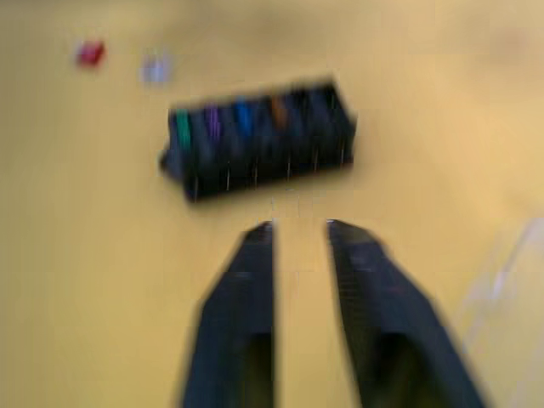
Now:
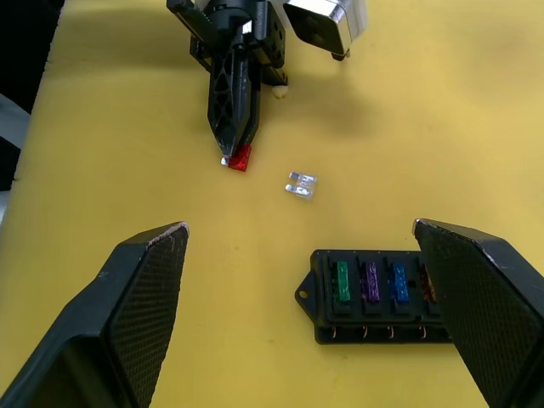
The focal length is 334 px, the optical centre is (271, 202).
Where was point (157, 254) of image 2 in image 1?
on the gripper
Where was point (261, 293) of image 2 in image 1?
[124, 175]
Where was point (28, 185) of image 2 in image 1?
out of view
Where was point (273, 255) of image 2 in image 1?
[133, 139]
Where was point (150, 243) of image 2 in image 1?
on the gripper
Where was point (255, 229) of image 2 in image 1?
[112, 119]
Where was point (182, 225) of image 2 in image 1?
on the gripper
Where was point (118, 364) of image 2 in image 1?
on the gripper
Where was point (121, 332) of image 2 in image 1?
on the gripper
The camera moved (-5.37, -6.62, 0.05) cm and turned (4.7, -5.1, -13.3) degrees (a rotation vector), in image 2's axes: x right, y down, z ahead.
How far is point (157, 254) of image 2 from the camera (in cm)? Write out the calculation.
In image 1: it moves with the camera, so can't triangulate
Depth ≈ 7.7 cm
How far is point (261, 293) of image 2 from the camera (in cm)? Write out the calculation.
In image 1: (124, 175)
Lens distortion: small
Corrected for the turn = (124, 175) rotated by (-4.7, 5.1, 13.3) degrees = (165, 174)
Disparity in y = 174 - 293 = -119 px
Pixels from centre = 174 - 202 = -28 px
Depth = (focal length · move down - pixels from centre · move ahead) / disparity = (334 · (-6.62) - (-28) · 0.05) / (-119) = (-2211.08 - (-1.4)) / (-119) = -2209.68 / (-119) = 18.6 cm
